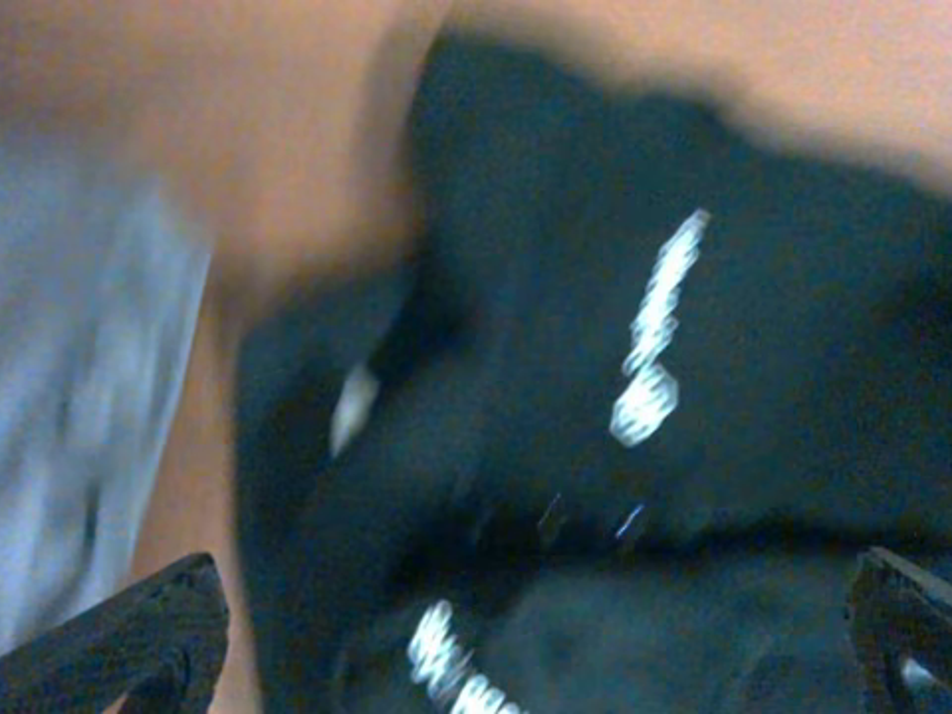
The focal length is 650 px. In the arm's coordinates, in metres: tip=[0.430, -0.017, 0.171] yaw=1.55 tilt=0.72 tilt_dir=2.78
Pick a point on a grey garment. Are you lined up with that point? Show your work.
Grey garment: at (56, 264)
Where the gripper would land, going straight down: (416, 529)
Offset right in the picture ≈ -0.119 m
Offset up in the picture ≈ 0.082 m
Picture right, in the arm's axes = (cos(yaw), sin(yaw)) = (cos(1.55), sin(1.55)) = (0.021, 1.000)
Picture up, in the arm's axes = (-sin(yaw), cos(yaw)) = (-1.000, 0.021)
Move = offset right * picture right + offset up * picture up = -0.119 * (0.021, 1.000) + 0.082 * (-1.000, 0.021) = (-0.084, -0.117) m
Target = tip + move = (0.430, -0.017) + (-0.084, -0.117) = (0.346, -0.134) m
Length of the move = sqrt((-0.084)^2 + (-0.117)^2) = 0.144 m
Lined up (within 0.02 m)? 0.144 >= 0.02, so no
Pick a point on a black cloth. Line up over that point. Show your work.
Black cloth: at (917, 356)
Where the gripper would land, going straight down: (416, 529)
Offset right in the picture ≈ 0.268 m
Offset up in the picture ≈ 0.091 m
Picture right, in the arm's axes = (cos(yaw), sin(yaw)) = (cos(1.55), sin(1.55)) = (0.021, 1.000)
Picture up, in the arm's axes = (-sin(yaw), cos(yaw)) = (-1.000, 0.021)
Move = offset right * picture right + offset up * picture up = 0.268 * (0.021, 1.000) + 0.091 * (-1.000, 0.021) = (-0.085, 0.270) m
Target = tip + move = (0.430, -0.017) + (-0.085, 0.270) = (0.345, 0.253) m
Length of the move = sqrt((-0.085)^2 + 0.270^2) = 0.283 m
Already lined up (within 0.02 m)? 0.283 >= 0.02, so no
